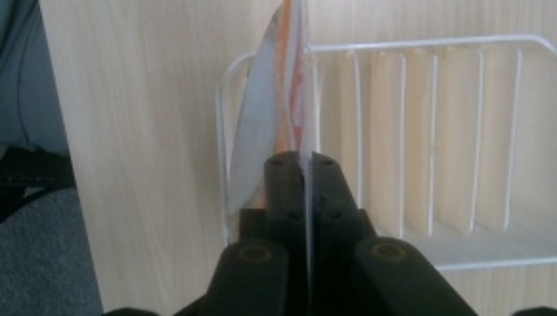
**Camera-to-tray at pixel (467,136) range in centimetres?**
31.5

**Estimate the camera's range to point (288,167). [centimetres]**
10.8

**Can you tell how far point (489,89) is from the camera in centimetres?**
30.4

